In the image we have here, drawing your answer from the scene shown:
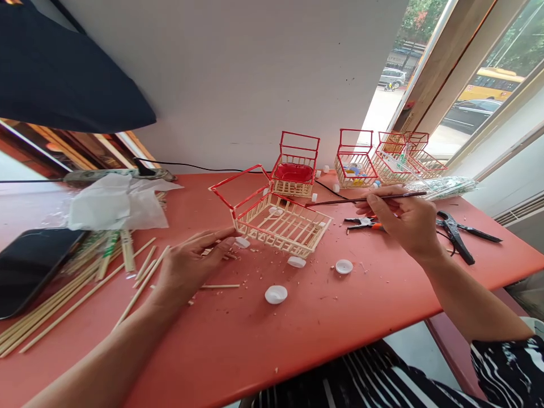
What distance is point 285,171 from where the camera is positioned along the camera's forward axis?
49.3 cm

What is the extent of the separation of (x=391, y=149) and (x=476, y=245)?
51.9 centimetres

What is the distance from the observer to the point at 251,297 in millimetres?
312

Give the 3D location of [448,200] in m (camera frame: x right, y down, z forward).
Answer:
(0.550, -0.016, 0.437)

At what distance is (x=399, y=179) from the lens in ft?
1.50

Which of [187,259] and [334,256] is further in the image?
[334,256]

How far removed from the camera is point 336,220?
0.41 meters

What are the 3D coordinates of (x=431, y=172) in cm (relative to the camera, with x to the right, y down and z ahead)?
(52.9, -14.9, 48.7)

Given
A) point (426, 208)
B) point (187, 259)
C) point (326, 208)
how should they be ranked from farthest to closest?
1. point (326, 208)
2. point (187, 259)
3. point (426, 208)

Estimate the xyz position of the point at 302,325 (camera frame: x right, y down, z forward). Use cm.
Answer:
(4.4, 23.7, 26.3)

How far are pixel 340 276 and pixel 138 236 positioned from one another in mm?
384

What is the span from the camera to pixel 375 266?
1.010ft

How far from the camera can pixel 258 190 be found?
0.32m

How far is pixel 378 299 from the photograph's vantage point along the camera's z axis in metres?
0.26

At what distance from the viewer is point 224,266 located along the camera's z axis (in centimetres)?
36.3

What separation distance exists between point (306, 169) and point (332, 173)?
0.398 feet

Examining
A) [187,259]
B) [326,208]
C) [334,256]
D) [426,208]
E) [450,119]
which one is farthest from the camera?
[450,119]

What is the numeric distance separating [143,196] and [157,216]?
0.06 metres

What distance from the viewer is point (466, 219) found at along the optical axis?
372mm

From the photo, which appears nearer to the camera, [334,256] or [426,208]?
[426,208]

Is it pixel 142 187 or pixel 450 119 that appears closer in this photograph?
pixel 142 187

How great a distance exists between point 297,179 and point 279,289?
12.92 inches

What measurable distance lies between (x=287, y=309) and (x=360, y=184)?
40.3 cm
